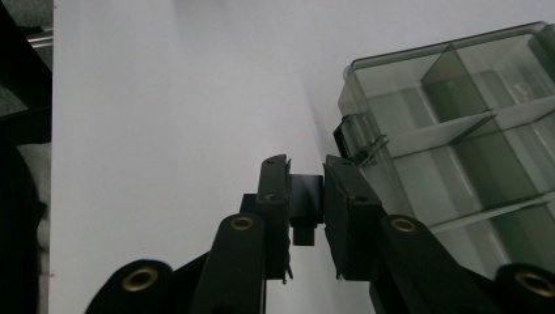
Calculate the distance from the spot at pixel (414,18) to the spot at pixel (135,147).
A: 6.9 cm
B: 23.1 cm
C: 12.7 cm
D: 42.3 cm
B
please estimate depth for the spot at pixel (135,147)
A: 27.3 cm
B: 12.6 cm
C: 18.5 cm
C
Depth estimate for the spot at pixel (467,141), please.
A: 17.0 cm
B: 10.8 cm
A
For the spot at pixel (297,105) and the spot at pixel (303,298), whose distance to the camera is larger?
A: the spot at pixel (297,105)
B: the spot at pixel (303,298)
A
